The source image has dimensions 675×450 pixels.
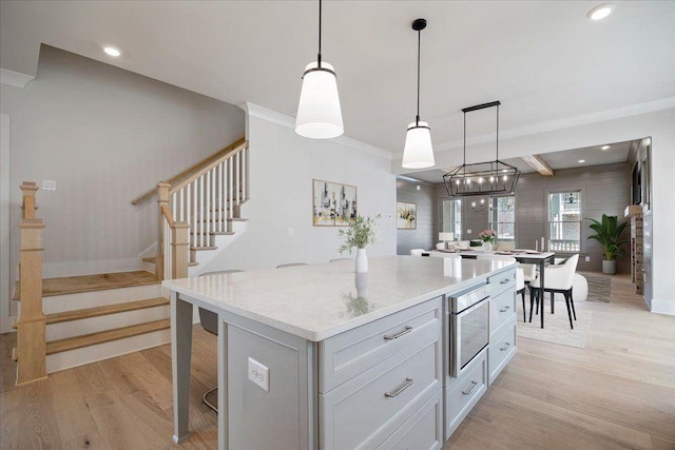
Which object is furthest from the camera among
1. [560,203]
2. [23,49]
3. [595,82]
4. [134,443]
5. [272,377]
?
[560,203]

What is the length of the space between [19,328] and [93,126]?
2.84 meters

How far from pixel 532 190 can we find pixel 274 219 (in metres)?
8.41

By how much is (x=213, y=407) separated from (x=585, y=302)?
5513 mm

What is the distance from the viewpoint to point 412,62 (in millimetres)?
3199

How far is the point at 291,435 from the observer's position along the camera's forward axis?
3.43ft

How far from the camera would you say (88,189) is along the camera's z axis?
13.5ft

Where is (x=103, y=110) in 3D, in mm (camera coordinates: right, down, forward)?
(-3122, -1536, 4250)

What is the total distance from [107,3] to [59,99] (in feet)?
7.59

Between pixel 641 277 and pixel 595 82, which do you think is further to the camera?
pixel 641 277

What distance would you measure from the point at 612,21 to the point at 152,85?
5396 millimetres

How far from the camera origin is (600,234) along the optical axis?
8148mm

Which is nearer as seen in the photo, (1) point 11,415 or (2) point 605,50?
(1) point 11,415

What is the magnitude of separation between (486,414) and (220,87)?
4.07 m

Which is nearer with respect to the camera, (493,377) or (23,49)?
(493,377)

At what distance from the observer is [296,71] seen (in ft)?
11.1

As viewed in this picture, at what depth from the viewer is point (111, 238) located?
171 inches

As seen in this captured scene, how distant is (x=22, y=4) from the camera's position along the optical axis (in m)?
2.30

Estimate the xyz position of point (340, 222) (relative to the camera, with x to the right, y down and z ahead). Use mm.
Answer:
(47, -38, 5688)

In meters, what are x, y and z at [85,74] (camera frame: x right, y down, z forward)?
(-3.25, -1.95, 4.11)

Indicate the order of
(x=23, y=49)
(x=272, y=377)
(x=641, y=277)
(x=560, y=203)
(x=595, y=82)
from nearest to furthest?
(x=272, y=377) → (x=23, y=49) → (x=595, y=82) → (x=641, y=277) → (x=560, y=203)

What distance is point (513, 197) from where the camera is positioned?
32.8 feet

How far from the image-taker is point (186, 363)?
1746mm
